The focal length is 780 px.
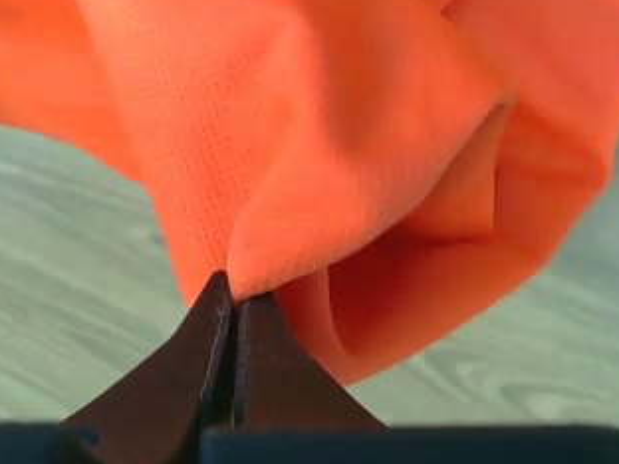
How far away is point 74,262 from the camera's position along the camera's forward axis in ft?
1.203

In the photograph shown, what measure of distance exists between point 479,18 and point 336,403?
0.176 meters

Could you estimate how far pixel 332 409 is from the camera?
0.278 ft

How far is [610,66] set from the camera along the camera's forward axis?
0.735 feet

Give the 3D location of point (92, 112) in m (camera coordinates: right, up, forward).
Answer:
(-0.056, 0.031, 0.195)

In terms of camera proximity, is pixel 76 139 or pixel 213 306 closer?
pixel 213 306

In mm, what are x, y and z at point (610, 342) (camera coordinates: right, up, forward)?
(98, -36, 262)

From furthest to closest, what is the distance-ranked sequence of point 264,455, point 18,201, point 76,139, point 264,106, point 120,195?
point 18,201 > point 120,195 > point 76,139 > point 264,106 > point 264,455

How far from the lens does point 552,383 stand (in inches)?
10.90

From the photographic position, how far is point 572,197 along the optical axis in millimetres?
240

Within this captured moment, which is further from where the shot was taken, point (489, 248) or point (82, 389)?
point (82, 389)

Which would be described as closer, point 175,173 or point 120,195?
point 175,173

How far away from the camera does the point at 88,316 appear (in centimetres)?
37.7

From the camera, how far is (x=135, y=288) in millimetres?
354

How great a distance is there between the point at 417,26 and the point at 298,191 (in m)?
0.056

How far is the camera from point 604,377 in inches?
10.53

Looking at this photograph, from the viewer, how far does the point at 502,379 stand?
0.936ft

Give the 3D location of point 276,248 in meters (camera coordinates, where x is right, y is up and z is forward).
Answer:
(-0.006, -0.003, 0.135)

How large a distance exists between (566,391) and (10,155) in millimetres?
260

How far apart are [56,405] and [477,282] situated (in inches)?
11.02

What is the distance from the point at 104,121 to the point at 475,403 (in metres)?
0.176

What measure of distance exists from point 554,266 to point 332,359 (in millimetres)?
125

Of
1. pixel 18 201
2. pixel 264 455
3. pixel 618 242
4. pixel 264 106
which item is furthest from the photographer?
pixel 18 201
